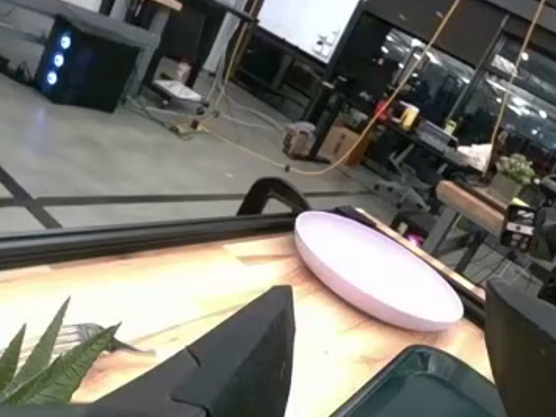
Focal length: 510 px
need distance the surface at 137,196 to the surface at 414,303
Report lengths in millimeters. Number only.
2186
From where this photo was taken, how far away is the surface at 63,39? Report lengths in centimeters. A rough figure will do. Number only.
314
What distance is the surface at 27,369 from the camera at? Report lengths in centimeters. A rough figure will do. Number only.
18
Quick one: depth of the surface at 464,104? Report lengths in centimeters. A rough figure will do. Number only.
440
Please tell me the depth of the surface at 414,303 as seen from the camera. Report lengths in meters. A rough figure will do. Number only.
0.65
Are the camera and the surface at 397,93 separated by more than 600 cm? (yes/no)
no
